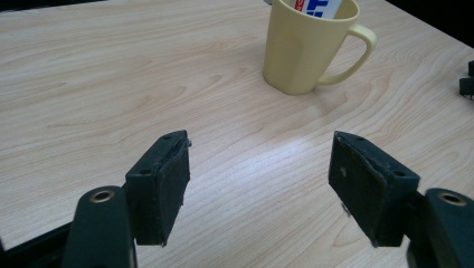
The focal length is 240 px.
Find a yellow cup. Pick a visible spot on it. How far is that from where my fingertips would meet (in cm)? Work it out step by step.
Where the fingertips would meet: pixel (257, 150), depth ≈ 11.4 cm
Yellow cup: pixel (305, 37), depth ≈ 23.4 cm
Ahead = object depth - fingertip depth = 23.4 - 11.4 = 12.0 cm
Right of the fingertips ≈ 5.7 cm
Down from the fingertips ≈ -10.1 cm
Total distance = √(ahead² + right² + down²) = √(12.0² + 5.7² + (-10.1)²) = 16.7 cm
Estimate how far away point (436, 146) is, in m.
0.28
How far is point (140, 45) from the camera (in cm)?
32.7
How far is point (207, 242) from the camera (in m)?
0.19
